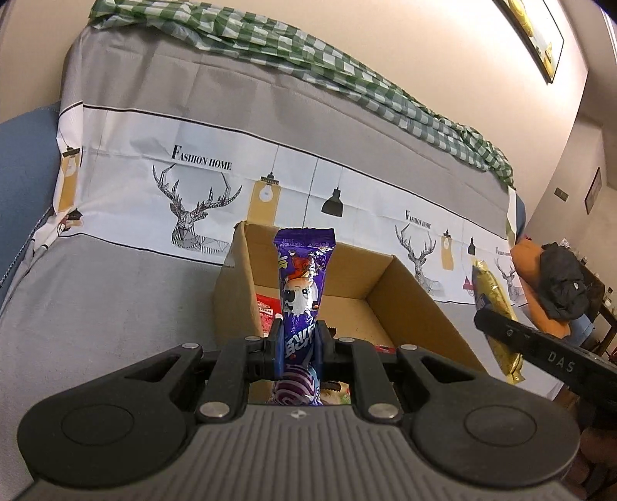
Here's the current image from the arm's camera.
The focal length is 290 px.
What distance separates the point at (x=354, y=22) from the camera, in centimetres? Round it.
About 62 centimetres from the camera.
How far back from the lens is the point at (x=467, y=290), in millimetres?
It's about 832 millimetres away.
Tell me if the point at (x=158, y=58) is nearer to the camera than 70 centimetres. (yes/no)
Yes.
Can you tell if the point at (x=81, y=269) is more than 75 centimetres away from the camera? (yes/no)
No.
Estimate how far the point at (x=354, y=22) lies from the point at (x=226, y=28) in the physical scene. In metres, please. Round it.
Best guess: 0.43 metres.
